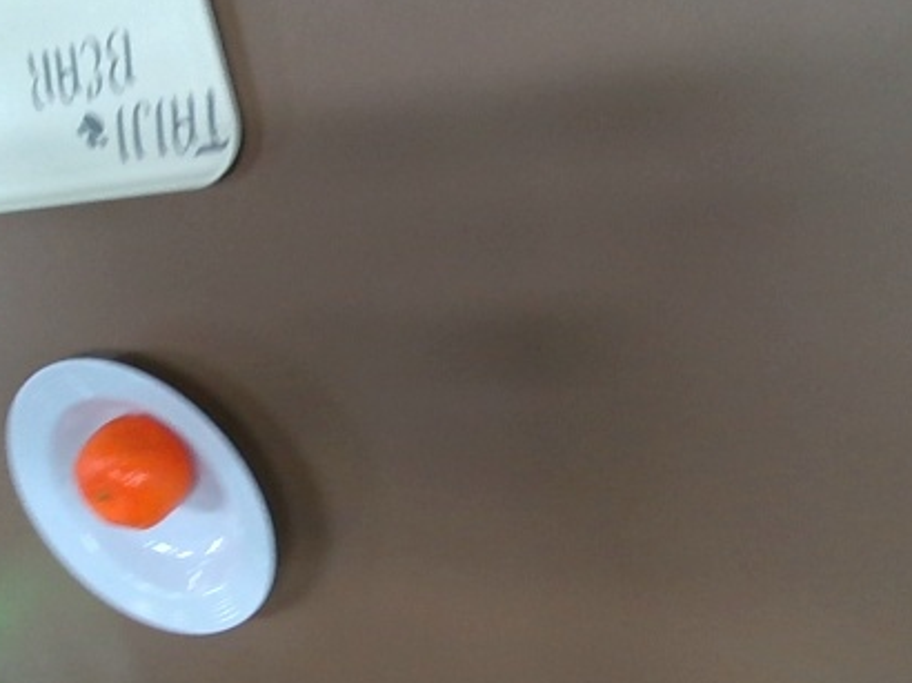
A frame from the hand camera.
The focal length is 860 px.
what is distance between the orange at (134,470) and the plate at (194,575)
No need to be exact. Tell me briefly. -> My estimate is 12 cm.
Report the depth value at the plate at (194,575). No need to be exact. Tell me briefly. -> Somewhere near 63 cm.
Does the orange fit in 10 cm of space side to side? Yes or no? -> yes
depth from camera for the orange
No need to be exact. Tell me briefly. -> The camera is 54 cm from the orange.
